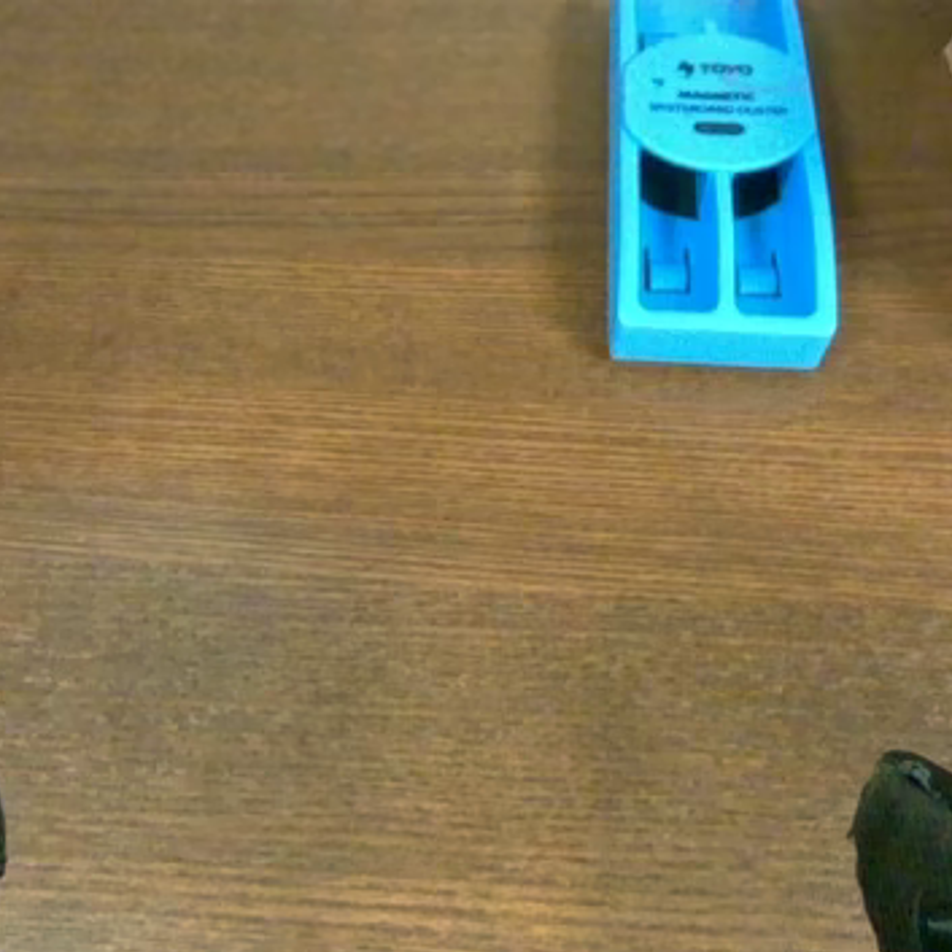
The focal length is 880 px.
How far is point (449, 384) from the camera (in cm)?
22.9
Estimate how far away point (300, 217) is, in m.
0.260
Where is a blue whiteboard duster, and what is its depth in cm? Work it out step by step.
Position in the image: (721, 211)
Edges: (613, 184), (826, 184)
Span in pixels = 826 - 613 = 213 px
True span ≈ 5.5 cm
Depth = focal length · true span / span in pixels = 880 · 5.5 / 213 = 22.7 cm
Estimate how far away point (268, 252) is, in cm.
25.4
